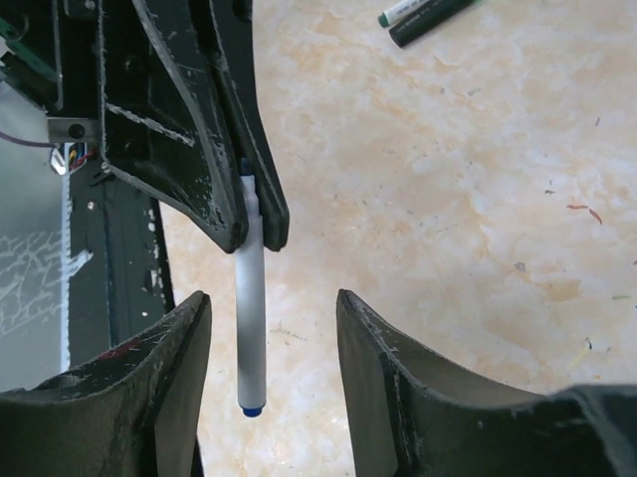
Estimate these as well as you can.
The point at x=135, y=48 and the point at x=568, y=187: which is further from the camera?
point at x=568, y=187
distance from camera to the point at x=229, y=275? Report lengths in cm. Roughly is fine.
38
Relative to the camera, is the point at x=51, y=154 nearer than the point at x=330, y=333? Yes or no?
No.
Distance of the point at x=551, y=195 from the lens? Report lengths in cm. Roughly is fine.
30
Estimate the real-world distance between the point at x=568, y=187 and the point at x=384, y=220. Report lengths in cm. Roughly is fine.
13
